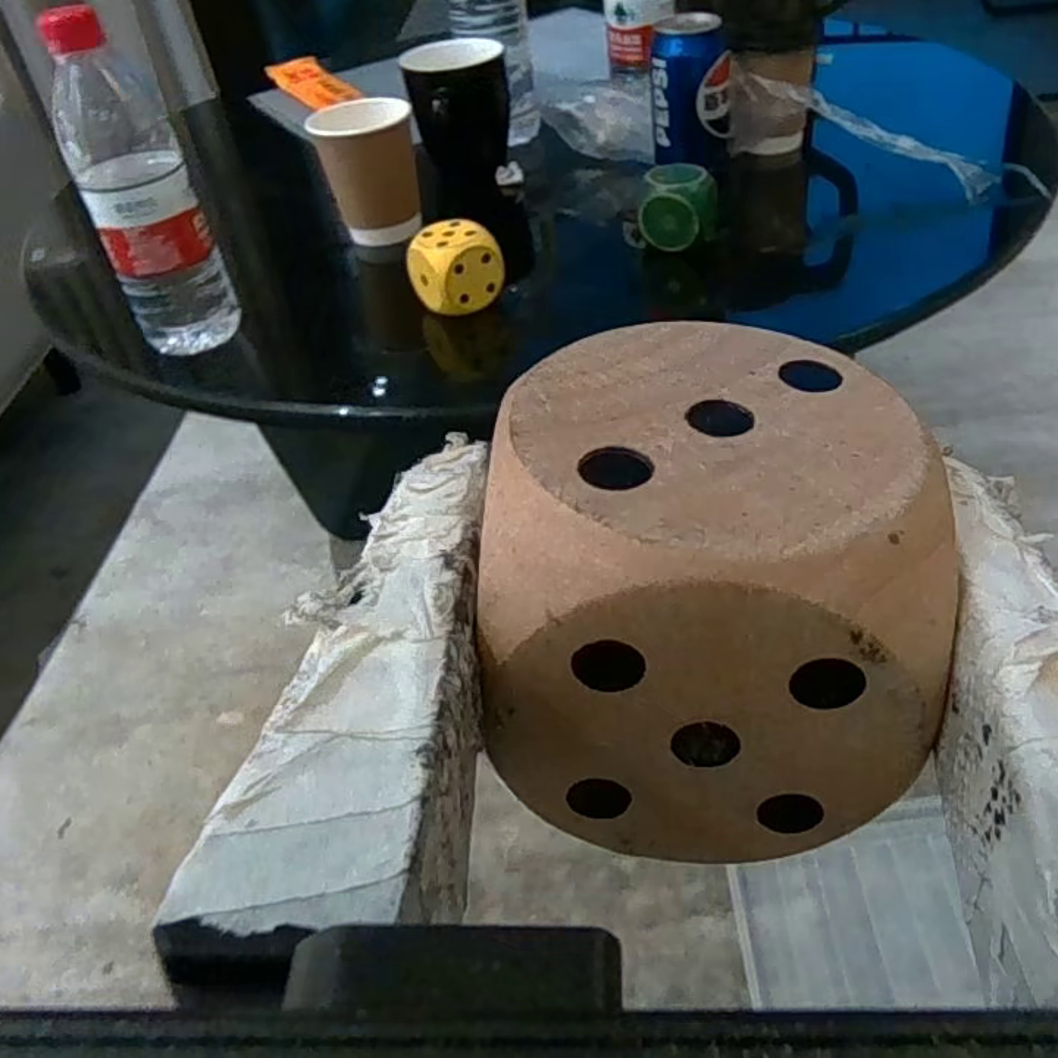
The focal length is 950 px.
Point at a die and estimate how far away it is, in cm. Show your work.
Position in the image: (459, 276)
Edges: (444, 220), (467, 313)
Apparent size = √((467 - 444)² + (313 - 220)²) = 96 px
True size ≈ 6.5 cm
Distance = focal length × true size / apparent size = 950 × 6.5 / 96 = 64.3 cm
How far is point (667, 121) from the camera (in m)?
0.781
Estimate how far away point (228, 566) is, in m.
1.145
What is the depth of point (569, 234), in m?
0.748
